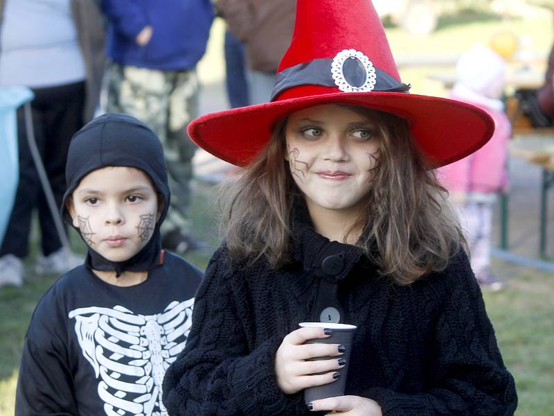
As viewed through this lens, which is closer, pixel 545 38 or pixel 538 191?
pixel 538 191

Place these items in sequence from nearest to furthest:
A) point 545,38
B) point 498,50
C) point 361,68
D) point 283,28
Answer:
point 361,68, point 283,28, point 498,50, point 545,38

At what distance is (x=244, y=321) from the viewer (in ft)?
14.5

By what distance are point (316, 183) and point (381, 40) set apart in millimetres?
403

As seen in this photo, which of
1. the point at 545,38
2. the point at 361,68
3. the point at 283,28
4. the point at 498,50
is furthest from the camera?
the point at 545,38

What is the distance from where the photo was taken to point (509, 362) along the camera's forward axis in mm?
9986

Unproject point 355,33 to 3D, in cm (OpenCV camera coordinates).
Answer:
(19, -41, 440)

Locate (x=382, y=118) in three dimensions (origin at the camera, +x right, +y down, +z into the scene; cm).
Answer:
(25, -22, 443)

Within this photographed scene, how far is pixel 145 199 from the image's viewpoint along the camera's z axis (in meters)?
5.66

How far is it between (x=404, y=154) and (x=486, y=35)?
38626mm

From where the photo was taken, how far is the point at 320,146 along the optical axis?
4.39 m

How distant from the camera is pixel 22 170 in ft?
39.3

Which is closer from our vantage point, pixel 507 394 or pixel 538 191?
pixel 507 394

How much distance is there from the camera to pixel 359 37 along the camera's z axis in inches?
173

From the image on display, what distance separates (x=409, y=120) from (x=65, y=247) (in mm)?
8222

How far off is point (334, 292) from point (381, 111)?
460 mm

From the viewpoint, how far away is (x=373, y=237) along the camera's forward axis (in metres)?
4.41

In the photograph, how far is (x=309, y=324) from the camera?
12.9 ft

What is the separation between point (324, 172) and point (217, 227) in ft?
2.80

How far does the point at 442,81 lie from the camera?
1663 centimetres

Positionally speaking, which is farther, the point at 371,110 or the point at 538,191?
the point at 538,191

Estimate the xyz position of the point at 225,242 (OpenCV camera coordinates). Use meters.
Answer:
(-0.13, 0.09, 4.68)

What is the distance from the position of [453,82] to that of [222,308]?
12543 mm
